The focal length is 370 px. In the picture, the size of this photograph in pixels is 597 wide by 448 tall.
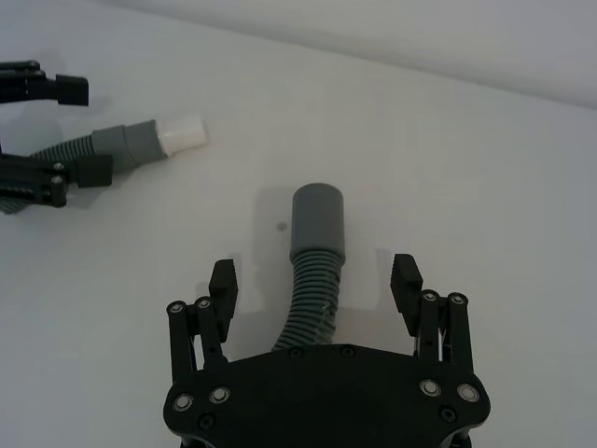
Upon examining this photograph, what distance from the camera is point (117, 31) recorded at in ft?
1.03

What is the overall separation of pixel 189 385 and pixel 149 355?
0.08m

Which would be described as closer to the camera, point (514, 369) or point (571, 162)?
point (514, 369)

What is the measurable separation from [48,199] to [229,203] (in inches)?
3.64

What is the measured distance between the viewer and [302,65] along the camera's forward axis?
28.3cm

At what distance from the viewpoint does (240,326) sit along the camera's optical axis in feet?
0.58

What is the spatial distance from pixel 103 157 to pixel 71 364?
0.11m

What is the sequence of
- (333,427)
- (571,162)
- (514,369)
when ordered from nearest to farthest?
(333,427) < (514,369) < (571,162)

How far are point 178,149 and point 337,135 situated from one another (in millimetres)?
102

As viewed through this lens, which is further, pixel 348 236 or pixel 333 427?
pixel 348 236

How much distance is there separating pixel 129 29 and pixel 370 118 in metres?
0.23

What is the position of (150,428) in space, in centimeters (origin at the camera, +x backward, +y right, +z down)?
(-15.6, -6.4, 8.8)

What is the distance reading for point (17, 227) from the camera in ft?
0.70

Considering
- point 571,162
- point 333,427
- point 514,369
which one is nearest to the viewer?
point 333,427

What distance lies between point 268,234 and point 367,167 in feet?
0.25

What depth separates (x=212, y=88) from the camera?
271mm

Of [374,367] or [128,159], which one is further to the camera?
[128,159]

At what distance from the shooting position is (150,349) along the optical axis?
17.4 cm

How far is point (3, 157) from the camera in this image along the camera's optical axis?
0.18 m

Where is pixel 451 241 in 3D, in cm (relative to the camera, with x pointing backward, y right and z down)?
(-19.7, 8.2, 0.9)

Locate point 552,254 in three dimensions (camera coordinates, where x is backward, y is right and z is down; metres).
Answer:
(-0.191, 0.133, 0.016)

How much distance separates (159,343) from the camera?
0.17 metres

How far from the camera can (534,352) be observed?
0.17 meters
